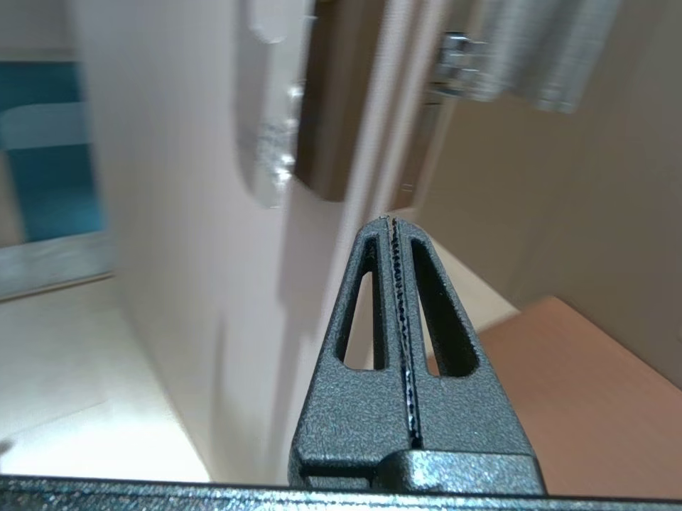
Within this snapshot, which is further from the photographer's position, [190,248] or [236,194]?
[190,248]

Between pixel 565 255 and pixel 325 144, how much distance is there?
67.6cm

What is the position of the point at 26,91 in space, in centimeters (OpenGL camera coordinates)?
(-152.9, 80.1, -223.6)

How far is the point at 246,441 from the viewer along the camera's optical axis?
0.724 m

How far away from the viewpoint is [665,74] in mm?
649

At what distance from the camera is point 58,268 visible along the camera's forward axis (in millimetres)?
1358

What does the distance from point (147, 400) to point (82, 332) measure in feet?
0.935

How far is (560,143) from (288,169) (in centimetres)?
66.9

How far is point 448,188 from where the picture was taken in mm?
1038

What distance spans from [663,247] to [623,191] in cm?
10.7

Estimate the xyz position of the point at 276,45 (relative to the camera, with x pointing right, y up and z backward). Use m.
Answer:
(-0.038, 0.125, -0.274)

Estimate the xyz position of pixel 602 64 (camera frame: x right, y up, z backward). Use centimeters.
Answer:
(41.4, 30.2, -71.6)

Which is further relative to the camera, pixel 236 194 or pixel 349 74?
pixel 236 194

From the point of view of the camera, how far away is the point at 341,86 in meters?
0.305

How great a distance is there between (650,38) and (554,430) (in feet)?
1.889

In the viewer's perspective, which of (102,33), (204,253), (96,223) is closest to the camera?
(204,253)

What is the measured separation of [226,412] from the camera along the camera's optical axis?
0.769 meters

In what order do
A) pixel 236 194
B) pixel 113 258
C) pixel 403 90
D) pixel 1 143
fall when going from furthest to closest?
1. pixel 1 143
2. pixel 113 258
3. pixel 236 194
4. pixel 403 90

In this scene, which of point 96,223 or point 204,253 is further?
point 96,223

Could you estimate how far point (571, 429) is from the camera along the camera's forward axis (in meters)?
0.622

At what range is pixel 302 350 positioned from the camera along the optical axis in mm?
487

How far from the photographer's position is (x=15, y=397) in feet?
3.462

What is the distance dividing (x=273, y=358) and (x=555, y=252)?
0.596m
